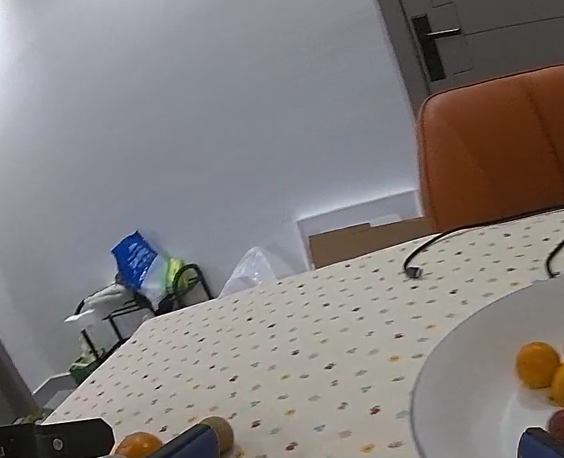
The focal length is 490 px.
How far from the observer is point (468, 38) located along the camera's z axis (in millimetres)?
1493

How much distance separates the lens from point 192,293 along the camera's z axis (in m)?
2.04

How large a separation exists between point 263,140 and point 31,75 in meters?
1.21

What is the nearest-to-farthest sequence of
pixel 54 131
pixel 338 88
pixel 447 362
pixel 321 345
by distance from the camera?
pixel 447 362 → pixel 321 345 → pixel 338 88 → pixel 54 131

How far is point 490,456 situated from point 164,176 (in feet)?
6.28

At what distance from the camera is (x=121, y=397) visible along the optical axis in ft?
1.49

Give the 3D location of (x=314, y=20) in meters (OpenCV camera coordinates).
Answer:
(0.090, -0.735, 1.639)

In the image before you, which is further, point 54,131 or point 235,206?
point 54,131

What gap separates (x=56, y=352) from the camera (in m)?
2.53

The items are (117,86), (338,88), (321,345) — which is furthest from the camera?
(117,86)

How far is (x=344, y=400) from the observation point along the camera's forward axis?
308 mm

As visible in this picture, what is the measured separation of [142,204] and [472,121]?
166.8cm

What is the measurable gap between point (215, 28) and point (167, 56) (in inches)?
8.75

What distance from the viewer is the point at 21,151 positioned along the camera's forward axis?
218.4 cm

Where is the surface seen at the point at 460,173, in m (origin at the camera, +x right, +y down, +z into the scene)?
(0.217, -0.073, 0.585)

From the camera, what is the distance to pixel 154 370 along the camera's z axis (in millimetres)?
487

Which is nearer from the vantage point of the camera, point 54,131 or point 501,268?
point 501,268

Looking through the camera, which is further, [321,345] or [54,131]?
[54,131]

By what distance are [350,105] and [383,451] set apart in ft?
5.11

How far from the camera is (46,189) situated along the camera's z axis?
2203mm

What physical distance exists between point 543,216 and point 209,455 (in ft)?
1.58

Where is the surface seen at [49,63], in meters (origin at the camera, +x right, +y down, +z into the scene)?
(-1.071, -0.779, 1.999)

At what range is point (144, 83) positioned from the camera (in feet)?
6.22
